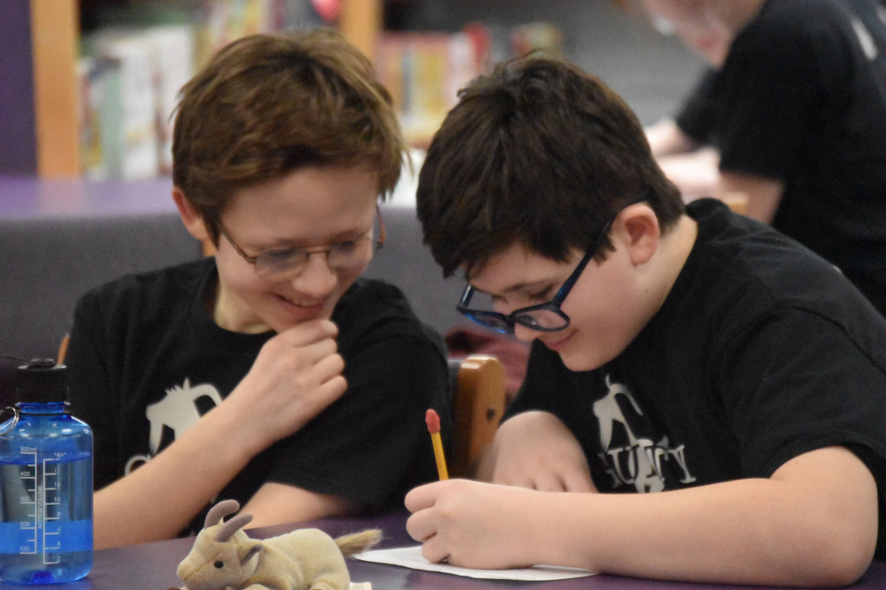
**Question:** Camera-to-blue-framed glasses at [539, 311] range? Measure in m.
**Answer:** It's roughly 1.39 m from the lens.

**Question:** Camera-to-spot at [596, 319] range? Measure in m.
**Answer:** It's roughly 1.41 m from the lens.

**Question:** Camera-to-wire-rimmed glasses at [300, 256] range? Measure in m.
**Answer:** It's roughly 1.49 m from the lens.

**Question:** Camera-to-spot at [379, 331] range? Measure in m.
**Answer:** It's roughly 1.57 m from the lens.

**Question:** Camera-to-yellow pencil range? Measure in m.
**Answer:** It's roughly 1.32 m from the lens.

